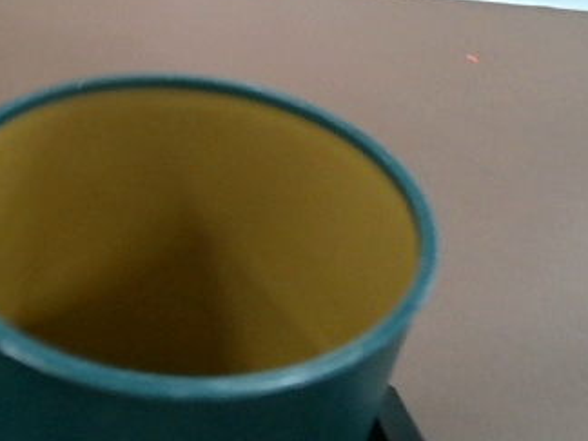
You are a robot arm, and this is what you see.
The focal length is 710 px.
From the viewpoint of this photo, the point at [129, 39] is 446 millimetres away.
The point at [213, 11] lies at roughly 541 millimetres from the camera.
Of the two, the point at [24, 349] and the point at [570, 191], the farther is the point at [570, 191].
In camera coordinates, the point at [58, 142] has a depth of 124 millimetres.
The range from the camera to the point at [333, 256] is 133 millimetres.
